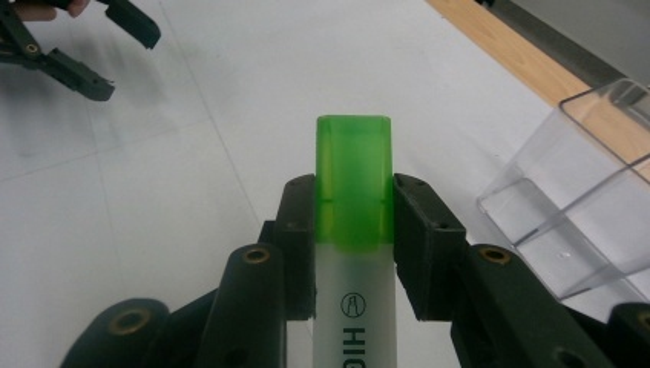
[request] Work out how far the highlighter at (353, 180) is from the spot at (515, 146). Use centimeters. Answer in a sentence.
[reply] They're about 26.1 cm apart.
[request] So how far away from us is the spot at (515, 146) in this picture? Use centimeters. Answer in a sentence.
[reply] I'd estimate 29.4 cm.
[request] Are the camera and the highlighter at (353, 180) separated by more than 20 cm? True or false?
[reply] false
